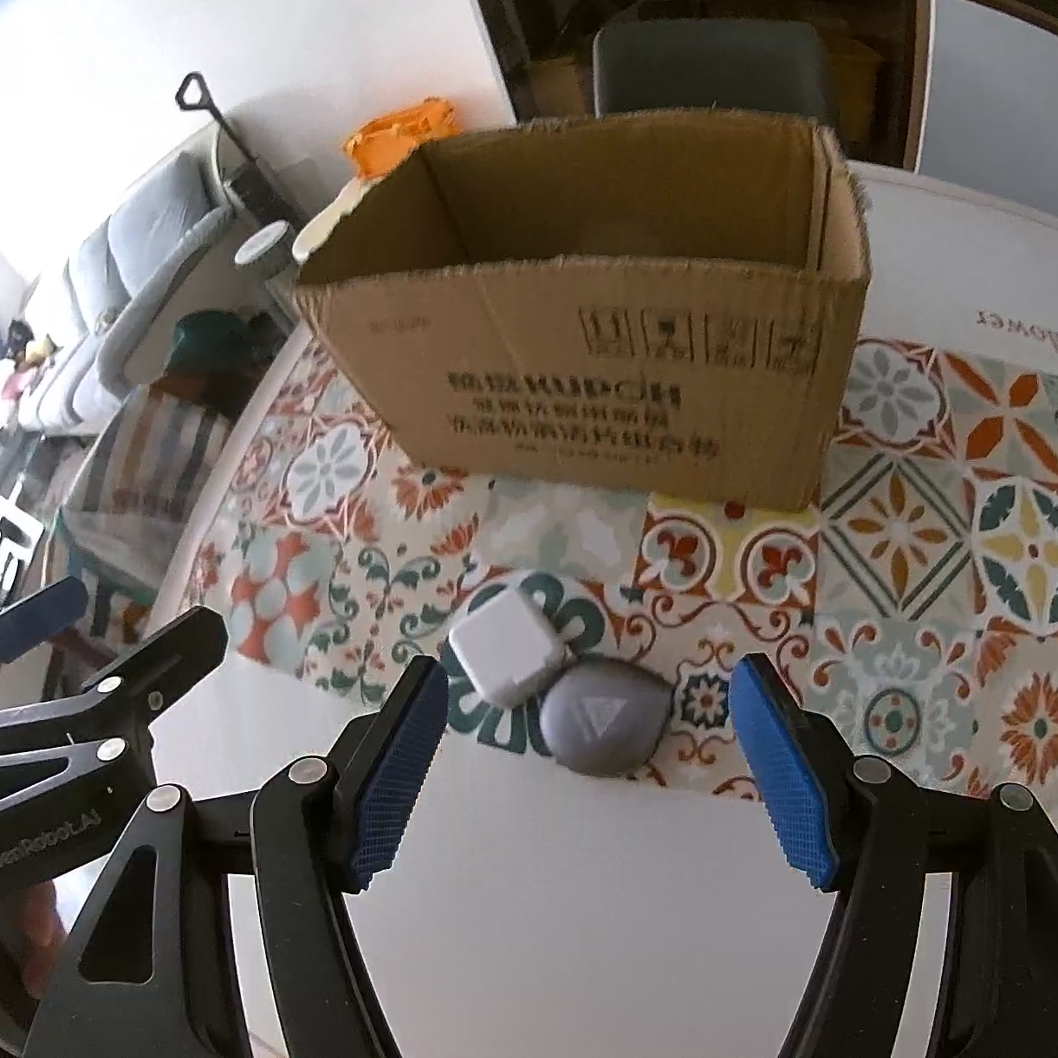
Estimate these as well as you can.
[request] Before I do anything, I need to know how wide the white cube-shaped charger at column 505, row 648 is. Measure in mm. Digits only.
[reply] 45
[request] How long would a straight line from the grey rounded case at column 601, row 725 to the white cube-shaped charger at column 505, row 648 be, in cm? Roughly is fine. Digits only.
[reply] 6
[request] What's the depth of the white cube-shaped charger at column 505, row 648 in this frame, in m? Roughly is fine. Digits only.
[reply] 0.23
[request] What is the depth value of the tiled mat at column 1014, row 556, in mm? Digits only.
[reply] 227
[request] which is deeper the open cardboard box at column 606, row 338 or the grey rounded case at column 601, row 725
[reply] grey rounded case
